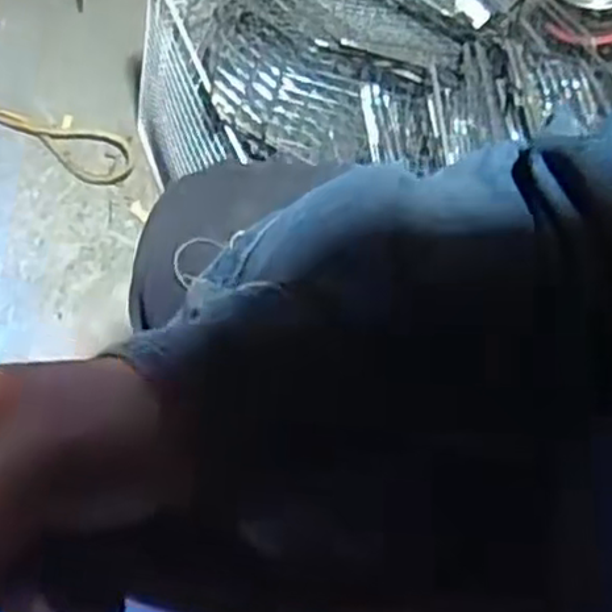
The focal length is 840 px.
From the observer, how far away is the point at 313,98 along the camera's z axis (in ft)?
2.124

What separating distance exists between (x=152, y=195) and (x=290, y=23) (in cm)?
30.8

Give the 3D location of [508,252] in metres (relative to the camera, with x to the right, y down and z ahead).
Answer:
(0.074, -0.023, 0.335)

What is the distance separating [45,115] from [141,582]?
2.433 ft

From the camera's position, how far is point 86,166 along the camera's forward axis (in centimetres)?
89.6

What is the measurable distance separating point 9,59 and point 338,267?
0.753 meters

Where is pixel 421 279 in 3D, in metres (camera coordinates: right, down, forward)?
(0.041, -0.012, 0.323)

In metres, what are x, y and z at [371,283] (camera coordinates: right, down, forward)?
(0.023, -0.010, 0.317)

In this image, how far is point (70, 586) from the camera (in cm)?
26.6

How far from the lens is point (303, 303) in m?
0.304

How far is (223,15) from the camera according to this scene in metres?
0.723

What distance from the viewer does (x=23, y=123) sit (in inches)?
34.83

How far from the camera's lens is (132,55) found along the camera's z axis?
99.5cm

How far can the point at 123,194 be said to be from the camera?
891 millimetres

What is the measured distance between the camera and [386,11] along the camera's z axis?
695 millimetres
